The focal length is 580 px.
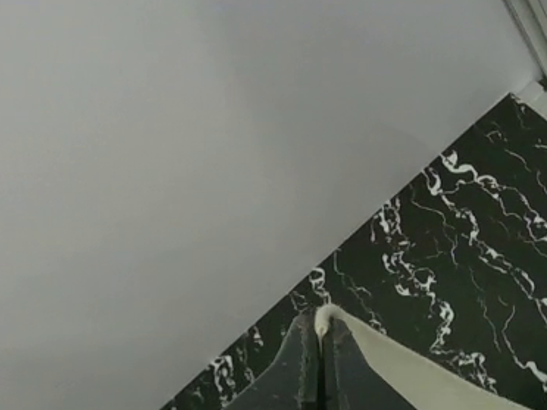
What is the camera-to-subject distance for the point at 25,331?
2.478ft

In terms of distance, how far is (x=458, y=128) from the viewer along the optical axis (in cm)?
78.6

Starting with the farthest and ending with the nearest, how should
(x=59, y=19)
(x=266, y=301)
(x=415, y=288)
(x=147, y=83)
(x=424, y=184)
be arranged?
1. (x=266, y=301)
2. (x=424, y=184)
3. (x=415, y=288)
4. (x=147, y=83)
5. (x=59, y=19)

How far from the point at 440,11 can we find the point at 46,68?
42.6 cm

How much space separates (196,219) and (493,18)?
440mm

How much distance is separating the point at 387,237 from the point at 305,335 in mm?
686

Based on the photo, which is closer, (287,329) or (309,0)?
(309,0)

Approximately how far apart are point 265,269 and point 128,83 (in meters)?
0.34

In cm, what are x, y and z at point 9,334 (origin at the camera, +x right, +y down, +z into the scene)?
(-33.3, 16.5, 74.8)

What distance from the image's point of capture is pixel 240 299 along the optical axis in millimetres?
854

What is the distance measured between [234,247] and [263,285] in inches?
3.84

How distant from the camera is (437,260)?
724 mm

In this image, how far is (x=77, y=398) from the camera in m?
0.87

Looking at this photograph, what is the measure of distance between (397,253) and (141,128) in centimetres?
36.6

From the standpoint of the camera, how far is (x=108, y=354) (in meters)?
0.83

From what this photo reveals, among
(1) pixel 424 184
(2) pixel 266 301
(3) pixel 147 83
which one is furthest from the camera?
(2) pixel 266 301

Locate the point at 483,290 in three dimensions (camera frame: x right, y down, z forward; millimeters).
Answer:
(250, 101, 661)

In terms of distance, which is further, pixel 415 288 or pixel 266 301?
pixel 266 301

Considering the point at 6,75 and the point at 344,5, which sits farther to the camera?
the point at 344,5

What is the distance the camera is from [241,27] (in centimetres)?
60.8

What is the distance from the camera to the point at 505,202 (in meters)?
0.70

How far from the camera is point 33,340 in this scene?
30.23 inches

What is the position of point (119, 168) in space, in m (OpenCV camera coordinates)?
(-0.168, -0.039, 0.658)
